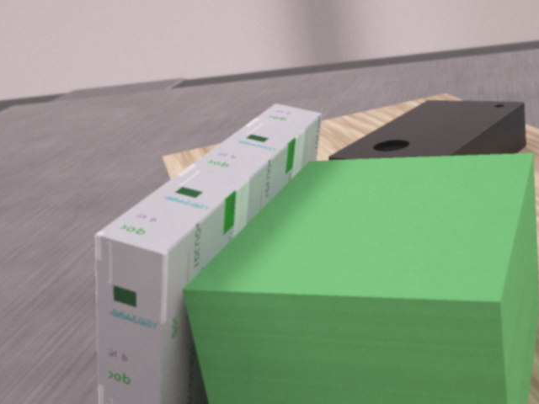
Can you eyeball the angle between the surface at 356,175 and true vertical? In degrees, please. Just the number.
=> 90
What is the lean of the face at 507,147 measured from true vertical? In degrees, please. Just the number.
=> 0
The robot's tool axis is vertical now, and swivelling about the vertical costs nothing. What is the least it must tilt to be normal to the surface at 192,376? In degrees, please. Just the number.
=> 74
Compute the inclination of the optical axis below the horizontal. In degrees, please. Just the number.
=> 20
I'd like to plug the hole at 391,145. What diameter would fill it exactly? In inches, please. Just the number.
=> 0.8
